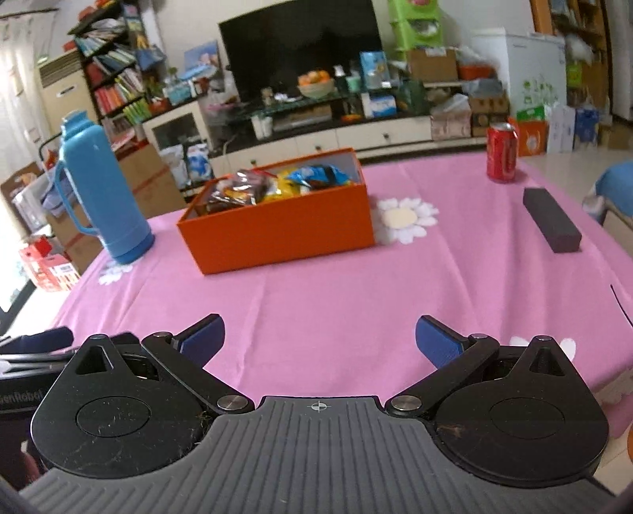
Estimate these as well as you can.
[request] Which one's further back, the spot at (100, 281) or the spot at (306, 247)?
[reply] spot at (100, 281)
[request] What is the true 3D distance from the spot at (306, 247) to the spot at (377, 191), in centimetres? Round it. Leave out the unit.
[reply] 22
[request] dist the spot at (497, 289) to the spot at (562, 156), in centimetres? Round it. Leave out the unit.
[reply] 189
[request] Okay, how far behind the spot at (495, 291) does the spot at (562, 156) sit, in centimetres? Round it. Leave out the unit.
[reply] 111
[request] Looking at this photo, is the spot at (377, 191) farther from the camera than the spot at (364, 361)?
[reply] yep
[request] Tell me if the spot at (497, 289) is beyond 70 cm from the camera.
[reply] nope
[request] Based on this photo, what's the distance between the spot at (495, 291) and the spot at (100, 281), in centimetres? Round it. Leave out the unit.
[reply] 76
